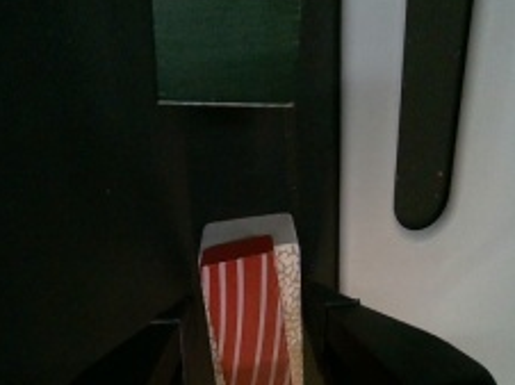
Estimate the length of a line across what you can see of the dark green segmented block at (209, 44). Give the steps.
Actual size ≈ 3.8 cm
Edge pixels: (157, 43), (298, 47)
Apparent size = √((298 − 157)² + (47 − 43)²) = 141 px
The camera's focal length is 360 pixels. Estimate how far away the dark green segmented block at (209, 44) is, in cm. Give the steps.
Distance from the camera = focal length × actual size / apparent size = 360 × 3.8 / 141 = 9.7 cm
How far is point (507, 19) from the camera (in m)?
0.112
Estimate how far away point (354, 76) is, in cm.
12.0
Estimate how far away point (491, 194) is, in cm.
13.2
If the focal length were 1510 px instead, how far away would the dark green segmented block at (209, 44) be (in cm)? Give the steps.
Distance from the camera = focal length × actual size / apparent size = 1510 × 3.8 / 141 = 40.7 cm
